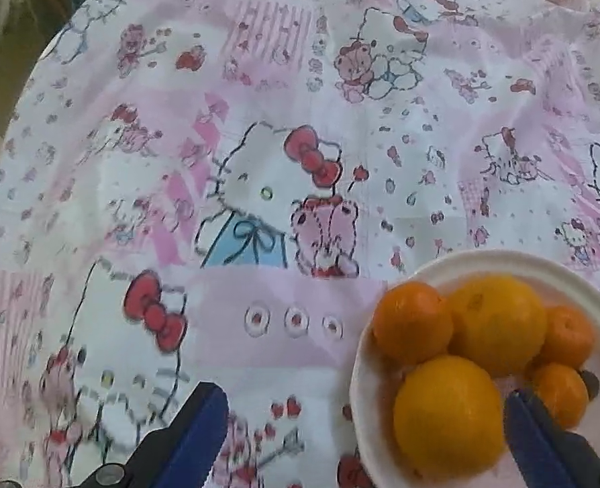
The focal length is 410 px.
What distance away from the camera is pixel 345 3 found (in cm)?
40.4

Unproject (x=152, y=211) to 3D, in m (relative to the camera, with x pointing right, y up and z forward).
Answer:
(-0.096, 0.022, 0.257)

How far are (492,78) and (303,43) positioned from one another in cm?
19.6

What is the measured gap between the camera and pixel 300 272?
0.814 ft

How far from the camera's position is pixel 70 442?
0.18m

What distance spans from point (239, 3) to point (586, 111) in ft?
1.26

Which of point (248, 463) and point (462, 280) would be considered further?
point (462, 280)

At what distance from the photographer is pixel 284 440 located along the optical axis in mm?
198

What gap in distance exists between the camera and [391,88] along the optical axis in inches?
13.53

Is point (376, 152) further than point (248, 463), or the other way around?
point (376, 152)

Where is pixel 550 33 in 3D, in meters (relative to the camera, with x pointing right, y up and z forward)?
(0.293, 0.271, 0.394)

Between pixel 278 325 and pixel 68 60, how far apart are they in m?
0.29

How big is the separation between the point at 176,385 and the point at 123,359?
0.03 meters

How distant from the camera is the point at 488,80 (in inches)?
14.51

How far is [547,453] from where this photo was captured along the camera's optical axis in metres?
0.07

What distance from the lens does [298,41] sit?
0.38 meters

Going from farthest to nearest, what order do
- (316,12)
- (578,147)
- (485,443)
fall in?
(316,12), (578,147), (485,443)

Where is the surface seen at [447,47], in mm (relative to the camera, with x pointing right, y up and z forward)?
(148, 213, 385)

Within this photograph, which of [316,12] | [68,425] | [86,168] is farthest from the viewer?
[316,12]

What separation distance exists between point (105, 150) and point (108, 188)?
4.2cm

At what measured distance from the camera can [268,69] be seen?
0.36m

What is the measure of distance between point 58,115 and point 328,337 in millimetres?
287

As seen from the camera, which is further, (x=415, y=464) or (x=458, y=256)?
(x=458, y=256)
